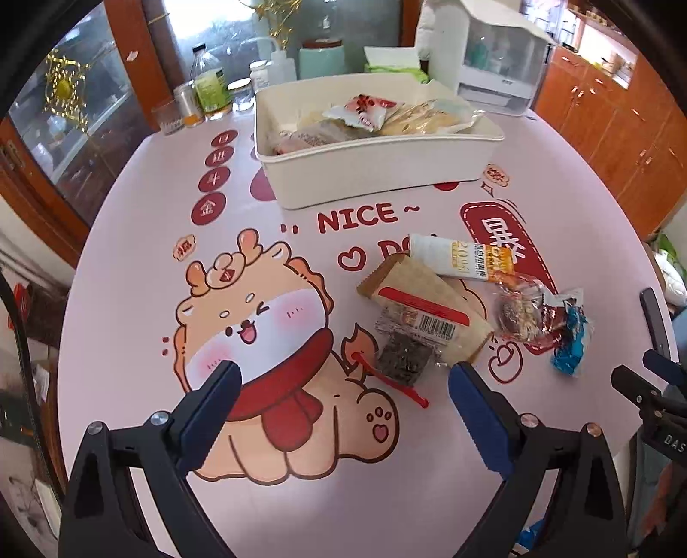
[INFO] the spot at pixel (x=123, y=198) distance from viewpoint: 35.6 cm
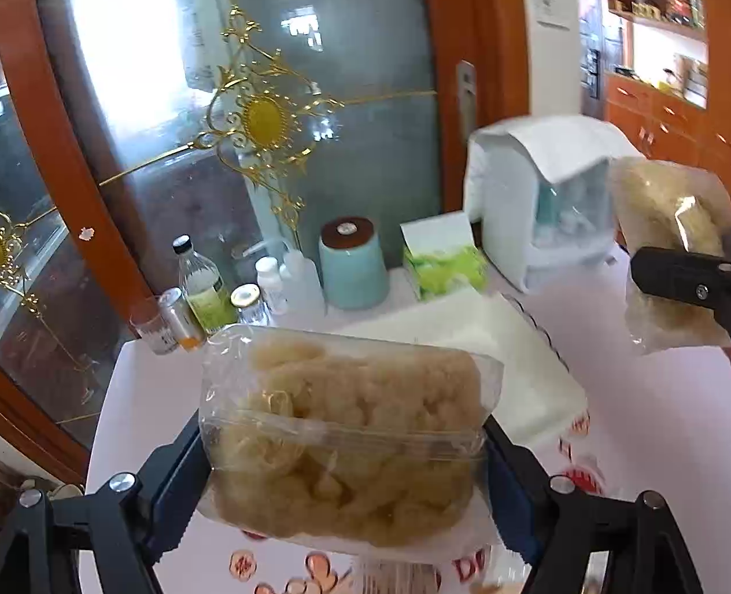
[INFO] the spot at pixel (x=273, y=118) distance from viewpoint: 48.4 cm
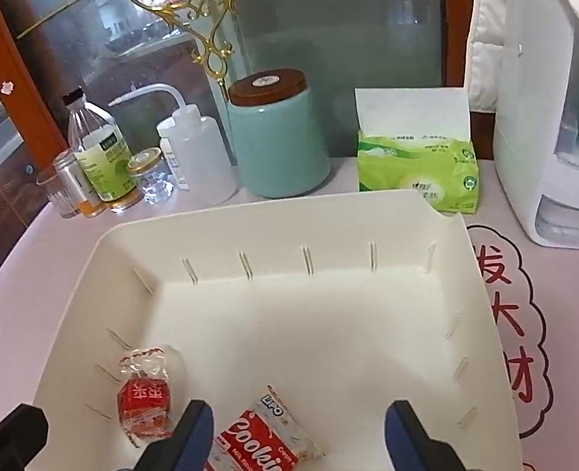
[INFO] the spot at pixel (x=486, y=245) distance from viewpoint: 33.1 cm
